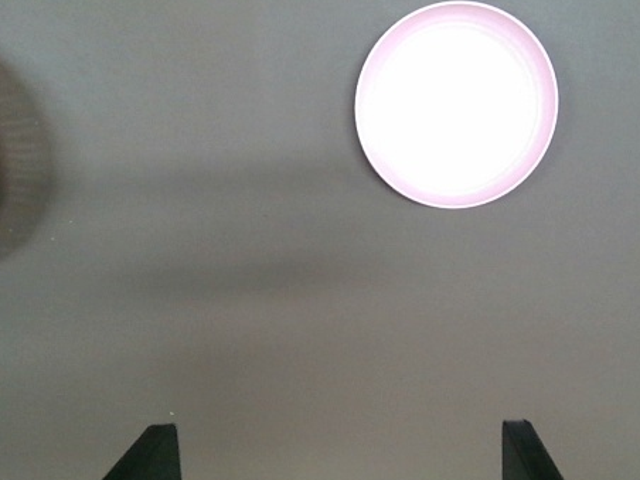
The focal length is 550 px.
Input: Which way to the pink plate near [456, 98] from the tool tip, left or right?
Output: right
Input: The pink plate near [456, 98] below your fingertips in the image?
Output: no
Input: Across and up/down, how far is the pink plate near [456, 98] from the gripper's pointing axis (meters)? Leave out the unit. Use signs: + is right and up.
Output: [0.093, 0.147]
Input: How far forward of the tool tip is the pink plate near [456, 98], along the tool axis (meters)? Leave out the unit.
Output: 0.398
